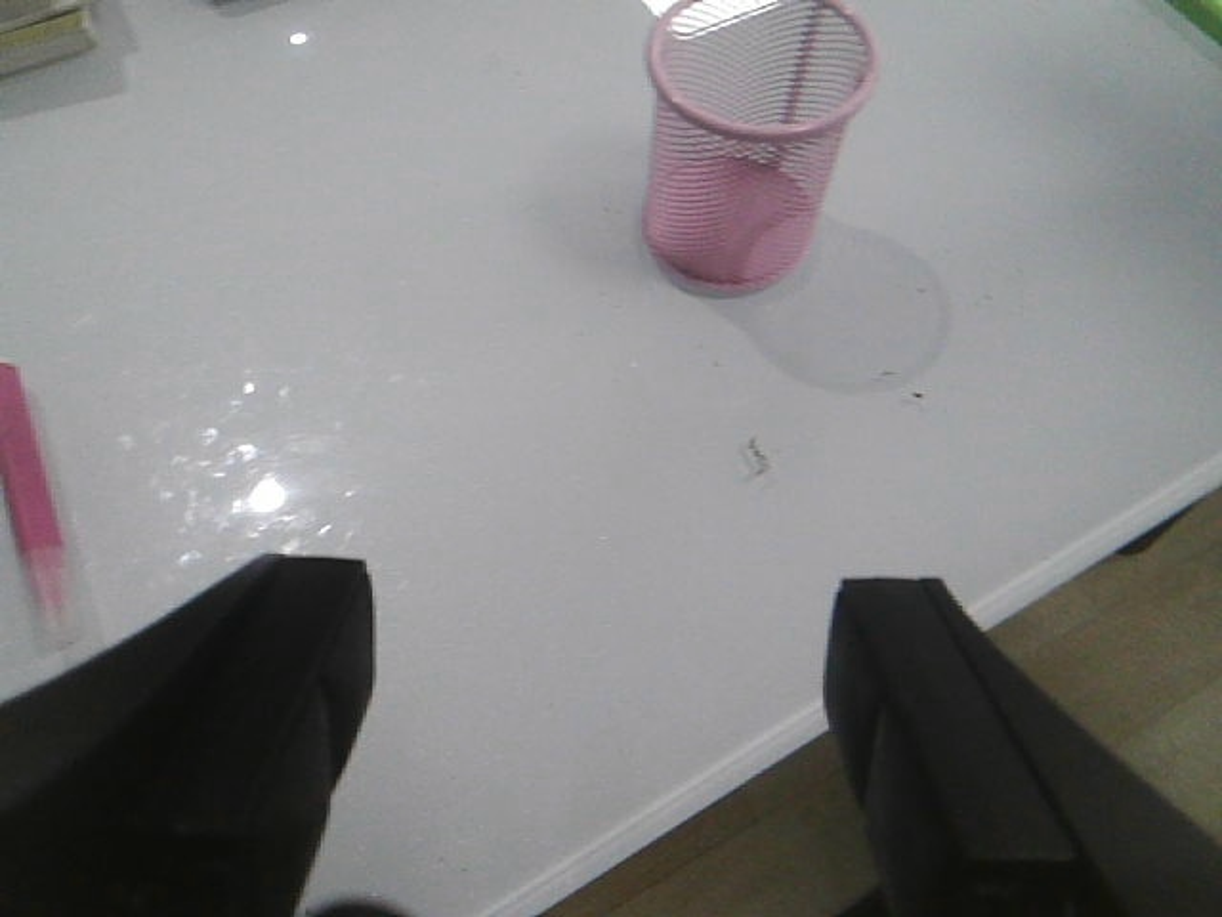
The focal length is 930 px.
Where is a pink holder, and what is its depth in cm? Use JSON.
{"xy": [760, 81], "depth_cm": 40.2}
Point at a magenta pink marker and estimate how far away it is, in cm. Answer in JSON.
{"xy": [31, 511], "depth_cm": 36.6}
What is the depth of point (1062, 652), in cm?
117.2
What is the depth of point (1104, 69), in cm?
49.3
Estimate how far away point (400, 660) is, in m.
0.345
